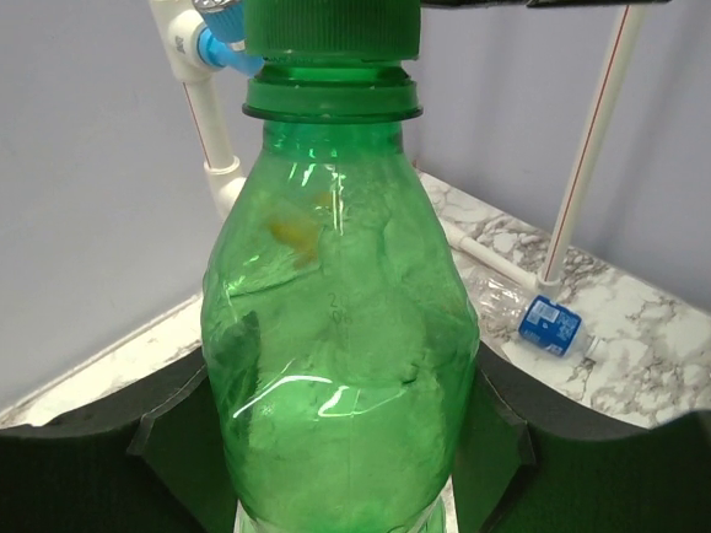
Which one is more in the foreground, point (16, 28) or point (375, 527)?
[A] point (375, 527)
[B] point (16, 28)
[A] point (375, 527)
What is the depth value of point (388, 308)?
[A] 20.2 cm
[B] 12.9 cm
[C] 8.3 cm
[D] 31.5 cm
[C] 8.3 cm
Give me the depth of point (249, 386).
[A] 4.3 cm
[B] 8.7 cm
[B] 8.7 cm
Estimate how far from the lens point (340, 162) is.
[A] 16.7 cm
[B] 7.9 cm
[B] 7.9 cm
